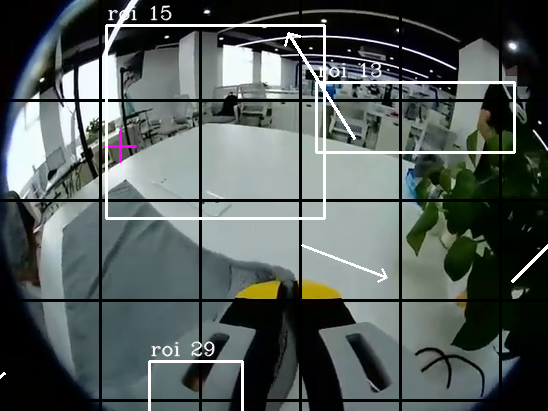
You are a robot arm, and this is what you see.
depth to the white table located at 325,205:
0.38 m.
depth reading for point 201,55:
2.93 m.
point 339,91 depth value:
2.51 m.
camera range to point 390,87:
4.03 m.
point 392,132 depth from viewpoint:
1.88 m.
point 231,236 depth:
0.31 m.
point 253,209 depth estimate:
0.37 m.
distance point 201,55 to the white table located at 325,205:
4.74 m.
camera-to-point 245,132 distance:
0.82 m.
